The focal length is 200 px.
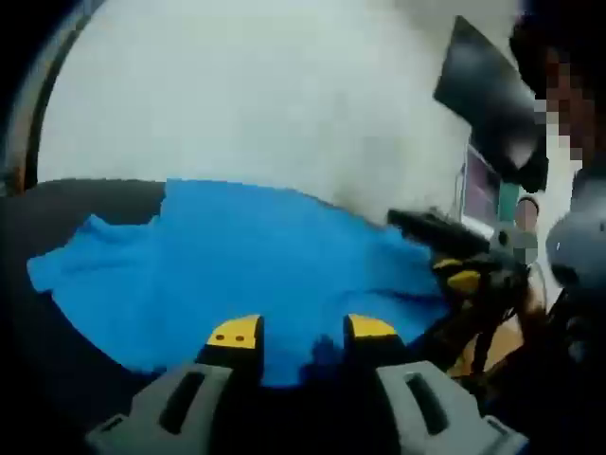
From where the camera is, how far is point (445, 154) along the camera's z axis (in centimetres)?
94.5

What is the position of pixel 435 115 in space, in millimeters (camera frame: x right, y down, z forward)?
(683, -607, 784)

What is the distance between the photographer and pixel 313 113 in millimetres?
527

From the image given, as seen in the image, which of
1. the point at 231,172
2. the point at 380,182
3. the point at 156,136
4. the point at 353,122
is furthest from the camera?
the point at 380,182

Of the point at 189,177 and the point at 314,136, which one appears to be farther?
the point at 314,136

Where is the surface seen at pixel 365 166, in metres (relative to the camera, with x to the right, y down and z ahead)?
(0.221, -0.235, 0.710)

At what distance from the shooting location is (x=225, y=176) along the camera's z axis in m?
0.479

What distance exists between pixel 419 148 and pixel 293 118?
2.219 feet

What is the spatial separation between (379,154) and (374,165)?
49 millimetres

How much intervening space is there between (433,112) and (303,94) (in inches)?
30.29

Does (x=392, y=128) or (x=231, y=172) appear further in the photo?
(x=392, y=128)

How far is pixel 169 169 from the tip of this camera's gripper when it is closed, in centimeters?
46.8

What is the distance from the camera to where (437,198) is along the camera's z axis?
106.6cm

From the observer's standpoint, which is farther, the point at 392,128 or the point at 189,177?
the point at 392,128

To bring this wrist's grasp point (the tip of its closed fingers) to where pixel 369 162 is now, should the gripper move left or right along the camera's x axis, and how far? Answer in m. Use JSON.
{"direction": "right", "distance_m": 0.240}

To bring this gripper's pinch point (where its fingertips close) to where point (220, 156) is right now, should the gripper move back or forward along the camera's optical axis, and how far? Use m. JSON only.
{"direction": "forward", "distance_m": 0.325}

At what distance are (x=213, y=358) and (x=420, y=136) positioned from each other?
106.8cm

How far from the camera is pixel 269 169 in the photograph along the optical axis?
1.759 feet

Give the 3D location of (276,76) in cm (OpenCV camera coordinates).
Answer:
(-8.5, -40.9, 42.1)

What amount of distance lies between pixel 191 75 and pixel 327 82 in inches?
15.52

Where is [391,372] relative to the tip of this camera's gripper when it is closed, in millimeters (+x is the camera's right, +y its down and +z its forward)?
(32, 0, -71)

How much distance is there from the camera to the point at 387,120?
67.2cm

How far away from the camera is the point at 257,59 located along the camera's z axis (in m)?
0.371

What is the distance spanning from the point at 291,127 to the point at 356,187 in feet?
1.119

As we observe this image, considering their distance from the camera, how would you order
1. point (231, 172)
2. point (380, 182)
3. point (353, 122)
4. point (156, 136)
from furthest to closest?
point (380, 182)
point (353, 122)
point (231, 172)
point (156, 136)

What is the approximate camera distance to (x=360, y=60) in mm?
505

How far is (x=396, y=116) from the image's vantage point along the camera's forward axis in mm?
682
